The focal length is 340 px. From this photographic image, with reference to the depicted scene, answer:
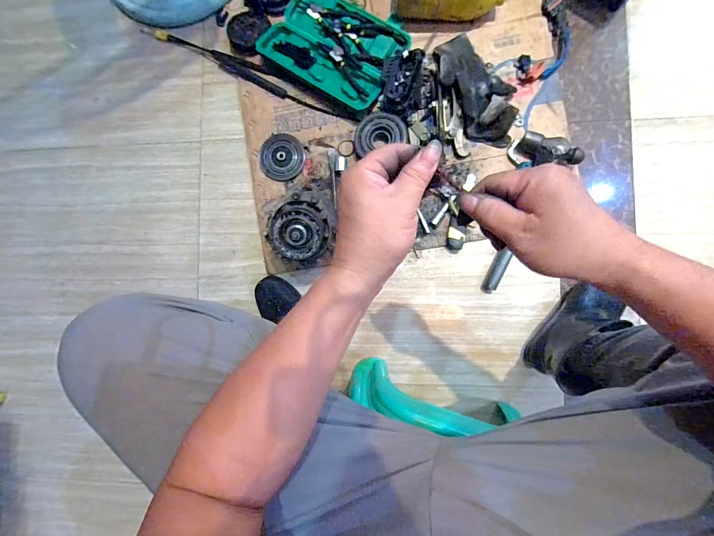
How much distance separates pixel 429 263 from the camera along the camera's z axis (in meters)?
0.741

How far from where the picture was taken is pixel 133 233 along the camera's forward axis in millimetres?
855

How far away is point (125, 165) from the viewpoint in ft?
2.795

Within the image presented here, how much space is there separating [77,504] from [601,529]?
3.473 ft

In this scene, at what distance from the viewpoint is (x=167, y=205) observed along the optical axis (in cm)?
82.9

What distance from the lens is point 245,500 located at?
253 mm

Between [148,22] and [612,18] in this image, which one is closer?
[612,18]

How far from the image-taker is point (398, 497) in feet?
1.127

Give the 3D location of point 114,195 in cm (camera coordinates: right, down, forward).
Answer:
(-61.4, -18.4, 85.8)

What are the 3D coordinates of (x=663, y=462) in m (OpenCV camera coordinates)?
(0.268, 0.170, 0.296)

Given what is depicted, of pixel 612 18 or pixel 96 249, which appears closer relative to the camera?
pixel 612 18

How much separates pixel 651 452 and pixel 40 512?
3.824 ft

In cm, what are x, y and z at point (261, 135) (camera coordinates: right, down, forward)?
(-22.5, -31.1, 79.3)

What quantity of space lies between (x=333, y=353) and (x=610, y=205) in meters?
0.717

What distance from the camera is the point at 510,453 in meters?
0.350

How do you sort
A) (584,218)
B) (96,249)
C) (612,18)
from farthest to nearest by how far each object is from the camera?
(96,249), (612,18), (584,218)

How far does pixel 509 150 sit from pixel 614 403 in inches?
21.74

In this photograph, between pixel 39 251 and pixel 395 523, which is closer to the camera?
pixel 395 523

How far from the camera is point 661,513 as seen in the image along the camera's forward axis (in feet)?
0.951

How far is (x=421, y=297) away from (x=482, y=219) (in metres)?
0.494

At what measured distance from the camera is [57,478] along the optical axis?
78.4cm

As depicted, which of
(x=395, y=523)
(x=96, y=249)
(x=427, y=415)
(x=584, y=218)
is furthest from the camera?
(x=96, y=249)

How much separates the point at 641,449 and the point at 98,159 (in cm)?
116.3
